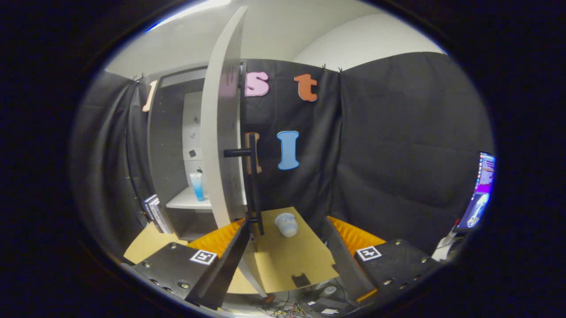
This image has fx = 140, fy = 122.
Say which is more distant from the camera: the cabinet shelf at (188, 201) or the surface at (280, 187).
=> The surface at (280, 187).
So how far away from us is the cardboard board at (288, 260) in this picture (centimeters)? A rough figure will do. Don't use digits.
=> Fifty centimetres.
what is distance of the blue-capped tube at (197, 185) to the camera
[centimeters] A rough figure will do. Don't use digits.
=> Forty-nine centimetres.
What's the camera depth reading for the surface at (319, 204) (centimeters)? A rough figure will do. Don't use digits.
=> One hundred sixteen centimetres.
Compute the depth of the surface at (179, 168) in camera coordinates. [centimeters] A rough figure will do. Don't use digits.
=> Fifty-nine centimetres.
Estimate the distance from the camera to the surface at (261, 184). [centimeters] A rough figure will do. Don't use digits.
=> Ninety-eight centimetres.
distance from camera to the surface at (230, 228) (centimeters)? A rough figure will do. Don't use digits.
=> Twelve centimetres.
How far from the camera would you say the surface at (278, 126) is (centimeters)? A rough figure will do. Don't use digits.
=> Ninety-three centimetres.
